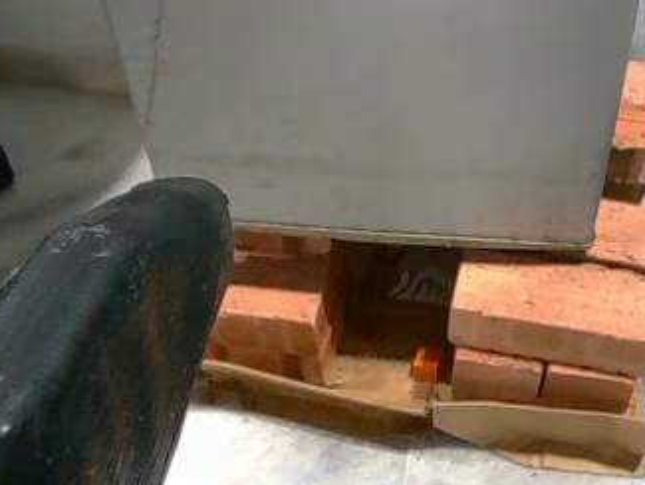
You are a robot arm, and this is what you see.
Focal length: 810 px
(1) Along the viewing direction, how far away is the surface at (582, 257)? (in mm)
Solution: 831 mm
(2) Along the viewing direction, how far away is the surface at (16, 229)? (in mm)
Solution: 1237 mm
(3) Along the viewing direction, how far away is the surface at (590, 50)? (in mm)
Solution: 645 mm
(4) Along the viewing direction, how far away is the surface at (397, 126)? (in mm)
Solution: 742 mm
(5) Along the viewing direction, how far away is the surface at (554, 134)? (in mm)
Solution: 719 mm
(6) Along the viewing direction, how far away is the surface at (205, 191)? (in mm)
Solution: 96 mm
